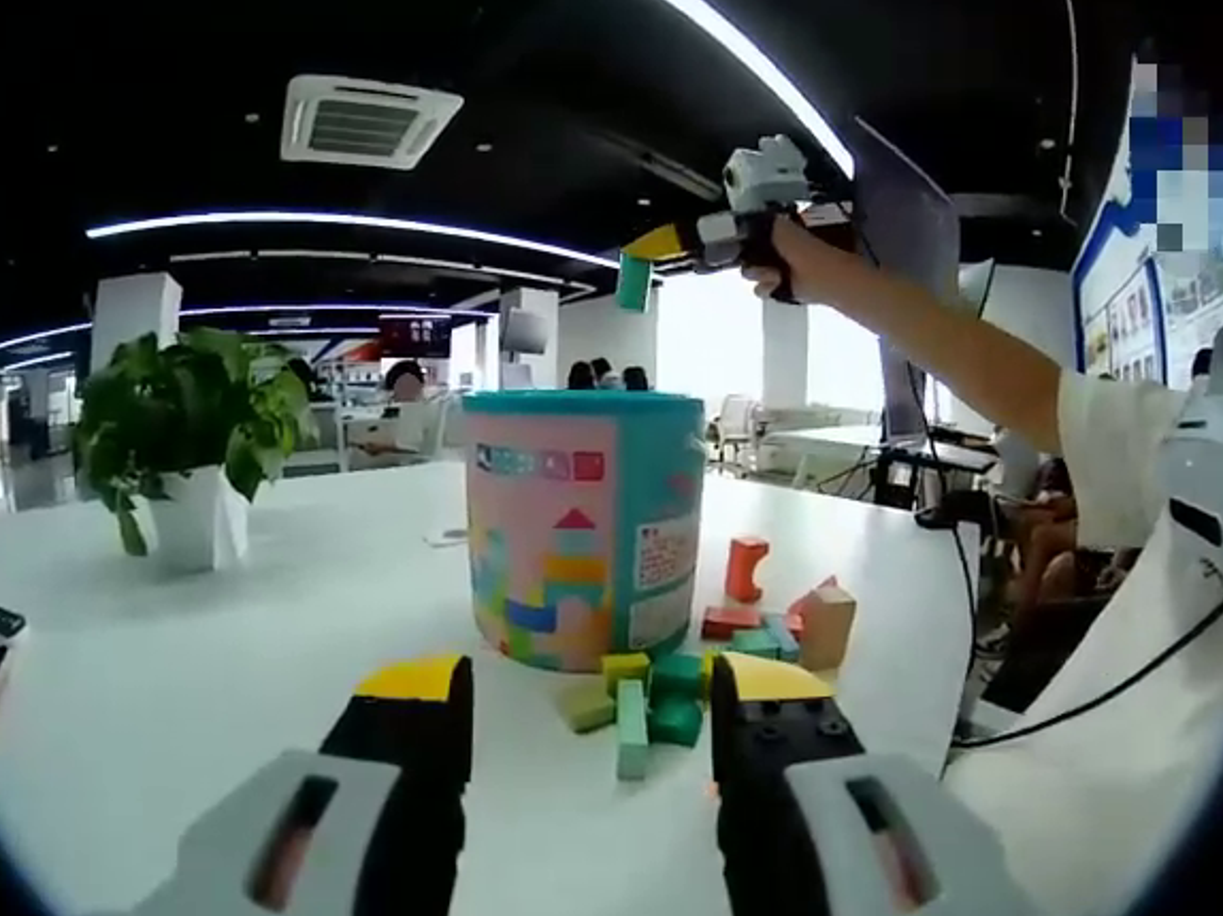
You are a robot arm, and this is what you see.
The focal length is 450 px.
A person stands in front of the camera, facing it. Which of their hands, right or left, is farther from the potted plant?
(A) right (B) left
(B) left
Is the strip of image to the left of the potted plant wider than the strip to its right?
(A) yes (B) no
(B) no
